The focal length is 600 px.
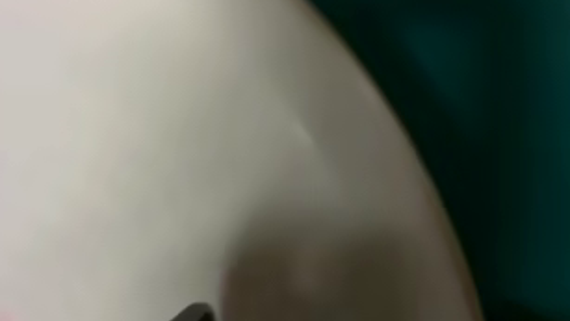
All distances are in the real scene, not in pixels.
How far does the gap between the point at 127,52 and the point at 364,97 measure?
0.042 metres

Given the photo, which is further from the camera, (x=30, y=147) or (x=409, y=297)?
(x=30, y=147)

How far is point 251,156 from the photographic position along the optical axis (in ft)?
0.330

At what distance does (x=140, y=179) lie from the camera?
0.361 feet

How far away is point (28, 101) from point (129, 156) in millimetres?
22

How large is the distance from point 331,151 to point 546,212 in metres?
0.035

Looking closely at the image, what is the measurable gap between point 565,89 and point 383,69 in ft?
0.090

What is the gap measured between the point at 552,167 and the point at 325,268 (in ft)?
0.129

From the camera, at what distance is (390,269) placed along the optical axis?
0.096 m

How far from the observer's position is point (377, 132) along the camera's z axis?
93mm

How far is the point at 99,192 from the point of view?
114 mm

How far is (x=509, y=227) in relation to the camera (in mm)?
91

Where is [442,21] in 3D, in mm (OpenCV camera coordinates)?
(24, -21, 88)

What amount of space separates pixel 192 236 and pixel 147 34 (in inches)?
1.40

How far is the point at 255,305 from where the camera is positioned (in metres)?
0.106

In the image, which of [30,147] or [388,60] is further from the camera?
[30,147]

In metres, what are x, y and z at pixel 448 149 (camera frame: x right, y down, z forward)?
(0.025, -0.002, 0.091)

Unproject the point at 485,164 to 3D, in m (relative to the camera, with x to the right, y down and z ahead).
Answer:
(0.031, 0.001, 0.090)

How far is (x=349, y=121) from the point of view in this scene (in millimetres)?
93

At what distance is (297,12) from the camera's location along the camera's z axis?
3.68 inches
